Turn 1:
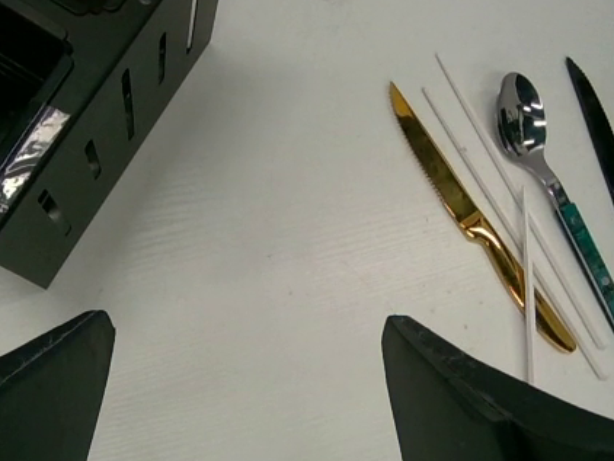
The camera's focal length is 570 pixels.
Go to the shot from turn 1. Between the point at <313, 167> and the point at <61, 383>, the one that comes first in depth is the point at <61, 383>.
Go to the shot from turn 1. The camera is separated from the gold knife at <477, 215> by 388 mm.
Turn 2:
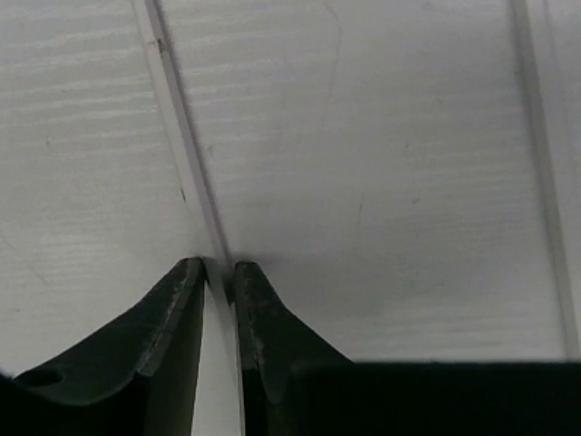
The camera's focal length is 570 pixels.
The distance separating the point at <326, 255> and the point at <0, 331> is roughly 97 mm.
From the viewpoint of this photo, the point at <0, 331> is 160 mm away.
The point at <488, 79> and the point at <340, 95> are 32 mm apart.
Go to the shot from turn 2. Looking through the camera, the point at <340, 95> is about 132 mm away.
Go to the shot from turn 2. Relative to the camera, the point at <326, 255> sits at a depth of 147 mm.
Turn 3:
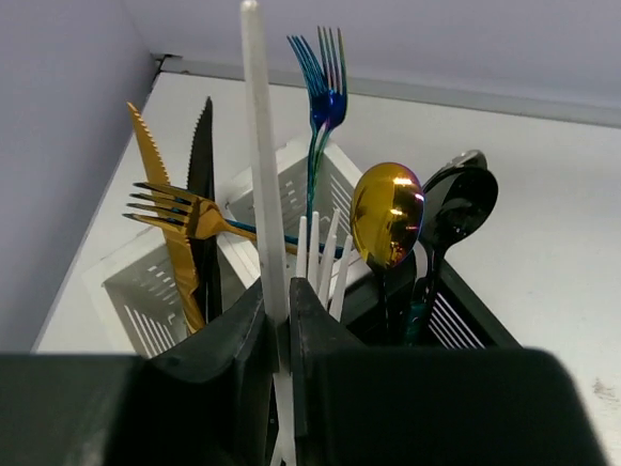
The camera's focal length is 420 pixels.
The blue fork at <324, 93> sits 260 mm from the camera.
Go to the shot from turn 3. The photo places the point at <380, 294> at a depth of 238 mm.
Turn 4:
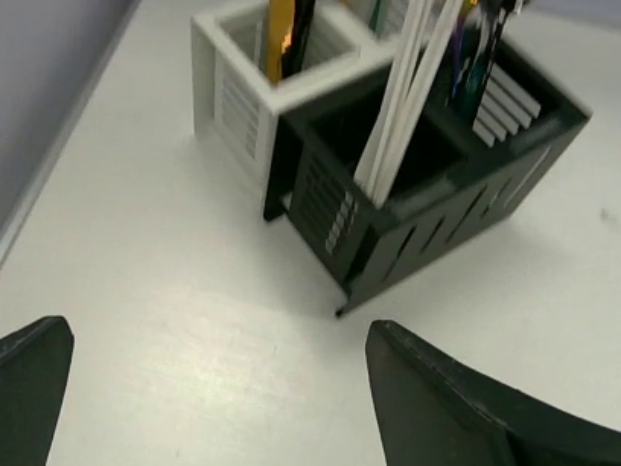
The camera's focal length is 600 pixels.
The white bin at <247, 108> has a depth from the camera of 423 mm.
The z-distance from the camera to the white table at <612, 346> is 483 mm.
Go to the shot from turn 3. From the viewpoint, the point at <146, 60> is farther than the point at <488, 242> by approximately 142 mm.
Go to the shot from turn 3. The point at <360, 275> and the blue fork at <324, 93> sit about 115 mm from each other.
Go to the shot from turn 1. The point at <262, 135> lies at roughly 364 mm from the camera.
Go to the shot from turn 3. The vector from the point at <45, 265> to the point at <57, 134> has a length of 133 mm.
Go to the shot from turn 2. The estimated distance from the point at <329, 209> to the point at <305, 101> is 27 mm.
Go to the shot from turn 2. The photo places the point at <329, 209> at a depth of 142 mm.
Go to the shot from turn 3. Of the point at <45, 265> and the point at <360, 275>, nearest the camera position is the point at <360, 275>.
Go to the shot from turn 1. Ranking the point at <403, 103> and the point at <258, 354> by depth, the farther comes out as the point at <403, 103>.
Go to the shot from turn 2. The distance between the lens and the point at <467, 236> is 144 mm.
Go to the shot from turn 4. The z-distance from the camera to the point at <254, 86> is 395 mm.
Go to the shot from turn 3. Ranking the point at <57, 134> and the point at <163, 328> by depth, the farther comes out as the point at <57, 134>.
